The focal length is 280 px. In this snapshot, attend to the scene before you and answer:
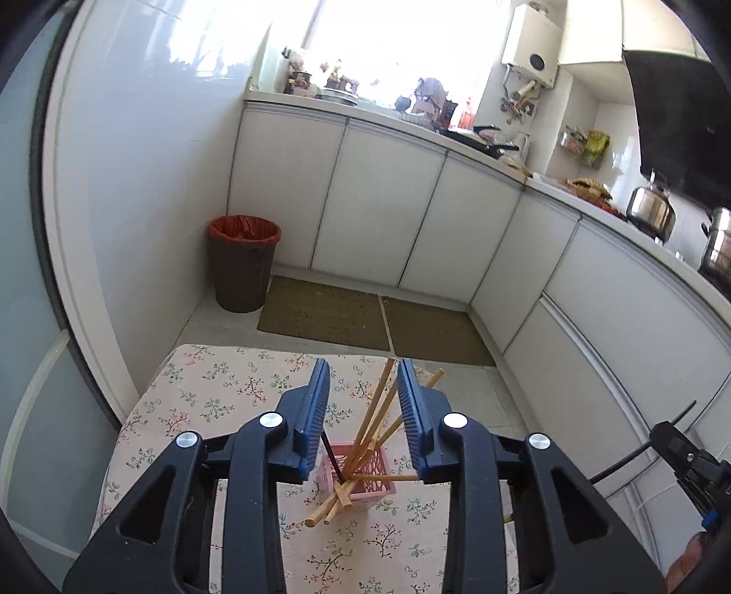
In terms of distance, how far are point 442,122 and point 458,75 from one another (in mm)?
412

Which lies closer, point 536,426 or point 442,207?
point 536,426

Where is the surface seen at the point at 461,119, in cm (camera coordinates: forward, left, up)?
(138.2, -57.9, 108.8)

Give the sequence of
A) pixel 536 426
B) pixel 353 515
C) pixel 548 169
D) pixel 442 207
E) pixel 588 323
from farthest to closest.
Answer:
pixel 548 169 > pixel 442 207 > pixel 536 426 > pixel 588 323 > pixel 353 515

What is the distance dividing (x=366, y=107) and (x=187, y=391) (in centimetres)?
156.5

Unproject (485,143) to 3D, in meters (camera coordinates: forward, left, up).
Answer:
(1.054, -0.541, 0.705)

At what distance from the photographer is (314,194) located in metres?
1.03

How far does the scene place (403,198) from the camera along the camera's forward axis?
106.7cm

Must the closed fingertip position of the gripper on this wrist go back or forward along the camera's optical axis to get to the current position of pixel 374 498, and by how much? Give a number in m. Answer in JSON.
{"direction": "forward", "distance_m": 0.144}

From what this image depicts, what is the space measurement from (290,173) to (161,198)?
55.6cm

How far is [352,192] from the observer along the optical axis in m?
1.04

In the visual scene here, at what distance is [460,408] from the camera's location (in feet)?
2.91

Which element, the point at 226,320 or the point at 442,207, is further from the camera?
the point at 442,207

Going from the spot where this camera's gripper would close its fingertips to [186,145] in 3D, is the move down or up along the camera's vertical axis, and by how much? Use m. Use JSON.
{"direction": "up", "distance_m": 0.435}

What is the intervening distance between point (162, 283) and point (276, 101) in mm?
732

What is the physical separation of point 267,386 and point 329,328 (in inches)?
23.79

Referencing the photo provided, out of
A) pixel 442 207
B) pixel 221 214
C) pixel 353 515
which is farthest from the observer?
pixel 442 207

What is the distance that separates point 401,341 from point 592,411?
769mm

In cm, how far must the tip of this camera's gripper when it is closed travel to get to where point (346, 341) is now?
90.6

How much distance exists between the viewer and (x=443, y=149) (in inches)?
37.74

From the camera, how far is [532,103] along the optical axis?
122.3cm

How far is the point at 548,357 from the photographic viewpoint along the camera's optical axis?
81.8 centimetres

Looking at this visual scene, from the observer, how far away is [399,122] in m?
0.89

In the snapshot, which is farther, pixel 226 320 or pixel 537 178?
pixel 537 178

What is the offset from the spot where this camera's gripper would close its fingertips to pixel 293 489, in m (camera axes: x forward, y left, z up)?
(0.193, 0.102, -0.235)

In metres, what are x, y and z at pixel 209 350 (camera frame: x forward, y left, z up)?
(0.479, 0.304, -0.098)

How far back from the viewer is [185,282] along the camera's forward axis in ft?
2.57
